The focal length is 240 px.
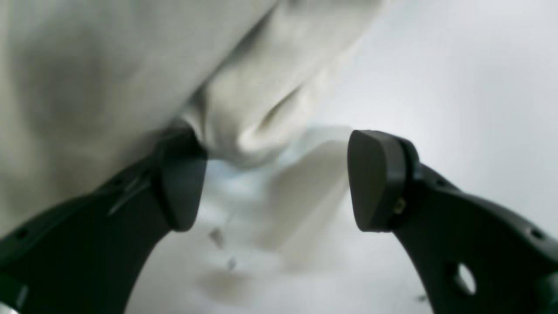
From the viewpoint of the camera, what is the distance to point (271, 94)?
3.64 inches

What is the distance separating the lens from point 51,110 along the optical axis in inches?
3.82

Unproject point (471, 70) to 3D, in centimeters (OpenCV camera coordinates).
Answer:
(8.5, -4.0, 10.6)

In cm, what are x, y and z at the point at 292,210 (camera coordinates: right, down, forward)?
(0.4, 2.5, 11.7)

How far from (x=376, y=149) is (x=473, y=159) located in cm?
7.0

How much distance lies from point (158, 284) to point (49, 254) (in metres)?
0.09

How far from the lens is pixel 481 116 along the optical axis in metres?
0.11

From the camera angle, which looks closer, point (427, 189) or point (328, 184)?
point (427, 189)

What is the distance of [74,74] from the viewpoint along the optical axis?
0.09 metres

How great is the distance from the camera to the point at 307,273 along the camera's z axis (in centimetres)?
12.2

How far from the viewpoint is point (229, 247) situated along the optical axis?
120 millimetres

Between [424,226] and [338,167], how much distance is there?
0.05 metres

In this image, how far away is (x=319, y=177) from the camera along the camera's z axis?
0.12m

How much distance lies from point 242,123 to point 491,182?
122 mm

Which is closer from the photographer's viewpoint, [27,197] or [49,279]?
[49,279]

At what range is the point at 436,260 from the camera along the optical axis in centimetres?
6.7

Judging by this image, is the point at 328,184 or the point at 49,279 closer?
the point at 49,279

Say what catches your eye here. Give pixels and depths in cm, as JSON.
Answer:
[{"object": "cloth", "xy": [131, 65], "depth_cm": 9.3}]
